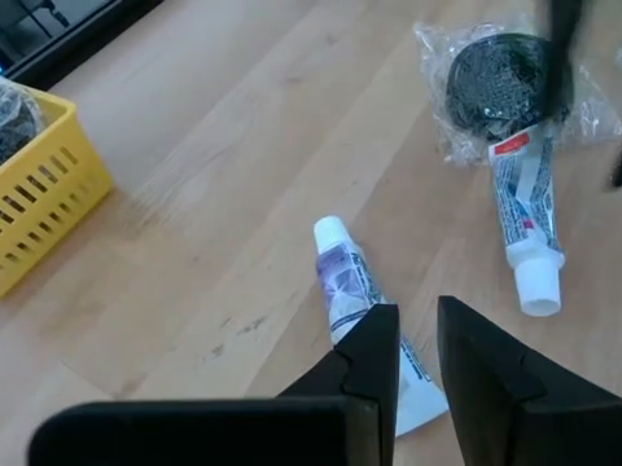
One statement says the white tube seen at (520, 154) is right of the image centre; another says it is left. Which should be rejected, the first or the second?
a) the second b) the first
a

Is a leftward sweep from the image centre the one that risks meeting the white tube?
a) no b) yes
a

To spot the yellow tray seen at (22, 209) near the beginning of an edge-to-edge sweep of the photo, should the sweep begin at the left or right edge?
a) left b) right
a

